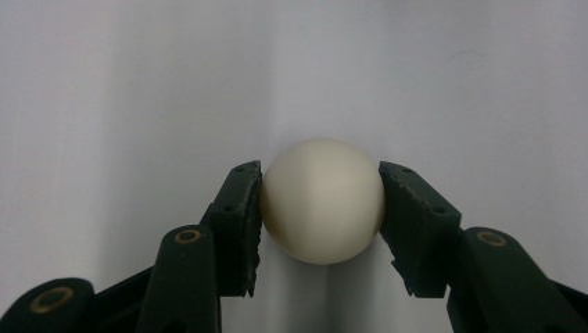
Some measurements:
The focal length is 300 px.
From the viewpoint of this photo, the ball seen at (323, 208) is 2.9 in away.
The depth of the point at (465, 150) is 4.8 in.
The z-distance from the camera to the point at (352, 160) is 3.2 in.
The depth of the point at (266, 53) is 5.3 in.
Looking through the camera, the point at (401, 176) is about 3.4 in away.
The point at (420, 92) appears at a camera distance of 4.9 in.
